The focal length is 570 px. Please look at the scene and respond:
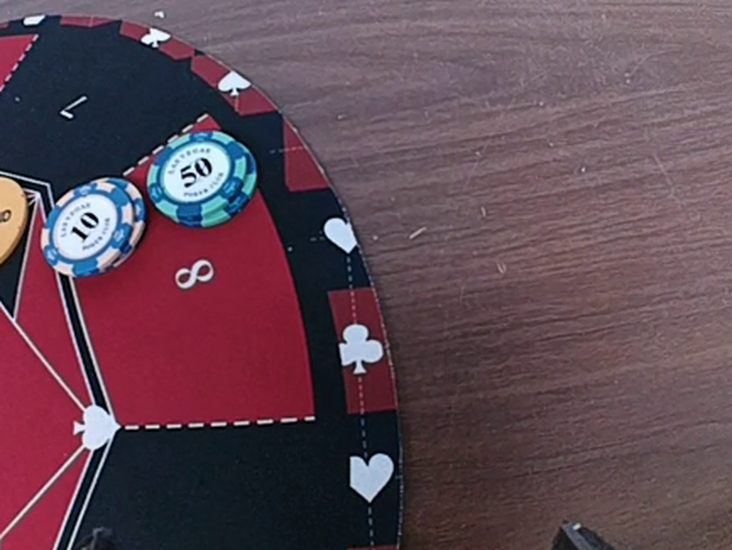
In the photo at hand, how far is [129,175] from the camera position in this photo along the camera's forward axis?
218 millimetres

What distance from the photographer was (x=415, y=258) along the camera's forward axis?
0.656 ft

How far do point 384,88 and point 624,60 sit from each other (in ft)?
0.379

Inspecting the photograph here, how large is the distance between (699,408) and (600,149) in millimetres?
107

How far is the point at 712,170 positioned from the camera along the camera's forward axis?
0.210 m

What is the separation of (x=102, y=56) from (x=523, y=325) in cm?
23.2

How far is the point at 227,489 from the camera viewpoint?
16.7 centimetres

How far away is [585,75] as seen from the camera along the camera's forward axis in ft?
0.765

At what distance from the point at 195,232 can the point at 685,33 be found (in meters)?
0.255

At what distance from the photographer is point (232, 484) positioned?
0.550 ft

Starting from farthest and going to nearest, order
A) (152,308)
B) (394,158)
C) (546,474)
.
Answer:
(394,158)
(152,308)
(546,474)

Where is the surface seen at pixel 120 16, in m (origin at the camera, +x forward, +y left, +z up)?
(0.269, 0.131, 0.140)

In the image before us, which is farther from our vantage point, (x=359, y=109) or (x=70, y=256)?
(x=359, y=109)

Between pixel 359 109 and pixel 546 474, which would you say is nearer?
pixel 546 474

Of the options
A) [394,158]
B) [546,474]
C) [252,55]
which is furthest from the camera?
[252,55]

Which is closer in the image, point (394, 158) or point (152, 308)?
point (152, 308)

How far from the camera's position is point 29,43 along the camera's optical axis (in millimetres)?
263

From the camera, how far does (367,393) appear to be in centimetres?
17.8

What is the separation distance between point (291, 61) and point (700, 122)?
0.611 feet

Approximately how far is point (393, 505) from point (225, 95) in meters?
0.176

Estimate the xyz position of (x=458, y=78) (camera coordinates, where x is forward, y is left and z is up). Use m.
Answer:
(0.234, -0.040, 0.083)

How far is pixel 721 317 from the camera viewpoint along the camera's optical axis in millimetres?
184

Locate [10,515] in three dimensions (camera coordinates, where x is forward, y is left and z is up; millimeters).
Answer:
(162, 123, -86)
